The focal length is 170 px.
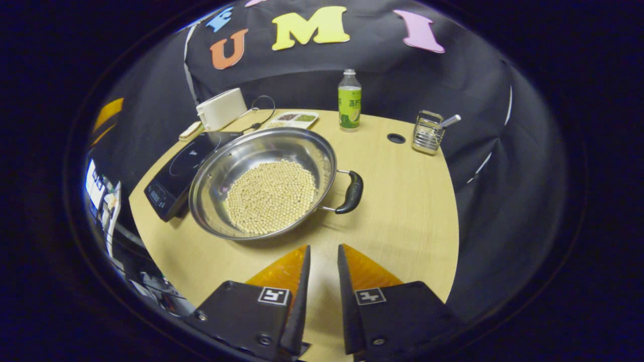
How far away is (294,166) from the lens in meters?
0.34

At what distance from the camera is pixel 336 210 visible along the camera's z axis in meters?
0.20

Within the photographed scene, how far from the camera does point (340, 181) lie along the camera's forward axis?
327 millimetres

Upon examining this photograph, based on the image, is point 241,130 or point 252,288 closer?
point 252,288

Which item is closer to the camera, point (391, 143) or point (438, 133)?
point (438, 133)

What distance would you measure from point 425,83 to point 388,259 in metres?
0.69

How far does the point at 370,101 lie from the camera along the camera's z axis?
1.907ft

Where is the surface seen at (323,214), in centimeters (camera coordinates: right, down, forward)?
(0.0, 5.8, 27.4)

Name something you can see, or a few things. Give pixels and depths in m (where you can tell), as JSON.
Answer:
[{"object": "bottle", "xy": [348, 102], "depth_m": 0.376}, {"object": "wooden bench", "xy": [402, 211], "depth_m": 0.262}, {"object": "cooktop", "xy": [178, 168]}, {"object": "wire basket", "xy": [428, 132]}]

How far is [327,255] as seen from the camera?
0.22 meters

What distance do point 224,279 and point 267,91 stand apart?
861 mm

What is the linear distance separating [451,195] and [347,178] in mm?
237

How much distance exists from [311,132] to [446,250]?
35.1cm

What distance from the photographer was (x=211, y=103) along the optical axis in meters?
0.46

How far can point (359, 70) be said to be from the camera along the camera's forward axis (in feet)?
1.57

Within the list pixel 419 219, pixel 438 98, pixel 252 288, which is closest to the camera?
pixel 252 288

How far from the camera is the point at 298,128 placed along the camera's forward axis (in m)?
0.32

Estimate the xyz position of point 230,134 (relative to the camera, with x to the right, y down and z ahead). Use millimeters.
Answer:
(-284, -173, 412)
